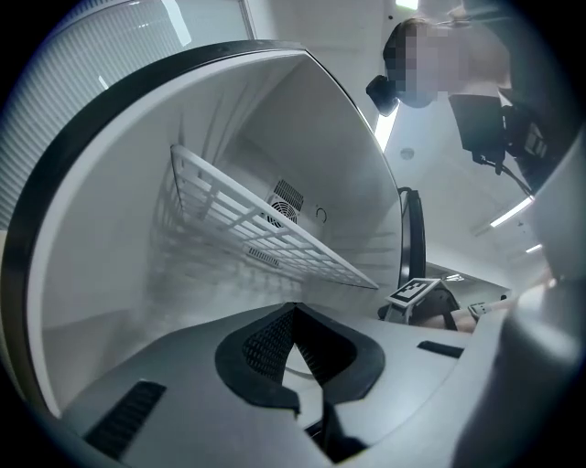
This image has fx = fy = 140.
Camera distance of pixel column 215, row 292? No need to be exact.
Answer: About 22 cm.
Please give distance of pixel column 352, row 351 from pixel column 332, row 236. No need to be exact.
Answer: About 37 cm.
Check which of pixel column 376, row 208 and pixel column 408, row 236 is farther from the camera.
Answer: Pixel column 376, row 208.
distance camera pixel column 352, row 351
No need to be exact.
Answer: About 5 cm.
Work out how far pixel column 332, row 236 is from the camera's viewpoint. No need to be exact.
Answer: About 41 cm.
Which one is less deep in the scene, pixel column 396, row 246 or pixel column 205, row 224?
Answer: Pixel column 205, row 224.
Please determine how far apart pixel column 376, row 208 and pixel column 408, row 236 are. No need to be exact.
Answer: About 11 cm.
